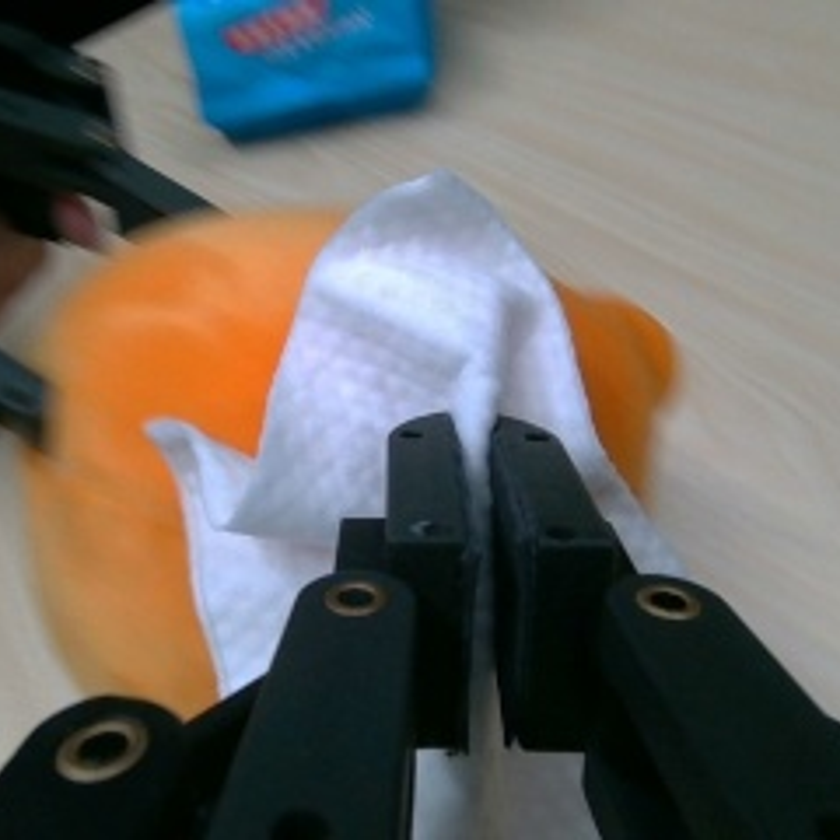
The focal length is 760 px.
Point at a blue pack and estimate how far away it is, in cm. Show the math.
Location: (302, 61)
Endpoints: (194, 70), (432, 70)
Apparent size = 432 − 194 = 238 px
Physical size ≈ 10.9 cm
Distance = focal length × physical size ÷ apparent size = 760 × 10.9 ÷ 238 = 34.8 cm
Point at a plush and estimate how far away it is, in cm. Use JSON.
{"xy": [166, 334], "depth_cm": 13.3}
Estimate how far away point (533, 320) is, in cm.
13.6
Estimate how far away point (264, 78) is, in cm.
34.7
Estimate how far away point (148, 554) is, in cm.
12.1
